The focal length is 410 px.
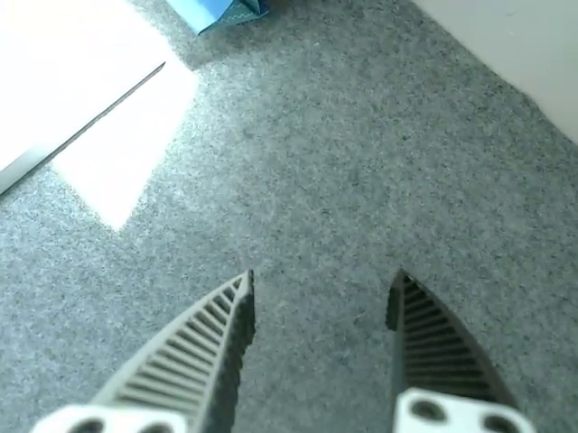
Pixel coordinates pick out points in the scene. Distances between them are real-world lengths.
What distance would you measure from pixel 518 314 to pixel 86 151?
35.6cm

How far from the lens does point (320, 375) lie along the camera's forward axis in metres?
0.284

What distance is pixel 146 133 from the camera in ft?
1.031

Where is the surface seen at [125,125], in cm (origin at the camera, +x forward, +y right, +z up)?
(31.3, -12.4, 7.0)

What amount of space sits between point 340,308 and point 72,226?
0.650 ft

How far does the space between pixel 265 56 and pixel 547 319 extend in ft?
1.048

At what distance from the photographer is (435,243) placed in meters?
0.330

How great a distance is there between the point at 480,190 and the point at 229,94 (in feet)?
0.750

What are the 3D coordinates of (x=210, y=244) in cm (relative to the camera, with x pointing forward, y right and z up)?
(29.8, -5.6, -2.0)

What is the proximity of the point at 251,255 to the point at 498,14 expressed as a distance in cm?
30.8

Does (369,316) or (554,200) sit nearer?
(369,316)

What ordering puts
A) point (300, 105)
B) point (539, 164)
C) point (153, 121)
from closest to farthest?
point (153, 121), point (300, 105), point (539, 164)

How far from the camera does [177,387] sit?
3.31 inches

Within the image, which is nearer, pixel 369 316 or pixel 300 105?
pixel 369 316

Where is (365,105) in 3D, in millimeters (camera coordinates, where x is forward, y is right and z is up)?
(358, 68, 98)

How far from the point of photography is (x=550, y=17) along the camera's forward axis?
33.8 cm

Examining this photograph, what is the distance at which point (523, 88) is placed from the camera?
392 mm

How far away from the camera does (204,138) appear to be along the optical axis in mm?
322

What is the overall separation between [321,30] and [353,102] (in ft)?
0.254

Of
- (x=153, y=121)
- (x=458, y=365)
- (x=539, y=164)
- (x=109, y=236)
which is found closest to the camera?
(x=458, y=365)

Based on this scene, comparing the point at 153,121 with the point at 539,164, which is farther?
the point at 539,164

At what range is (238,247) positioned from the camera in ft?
0.985

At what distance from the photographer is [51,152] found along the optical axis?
0.297m
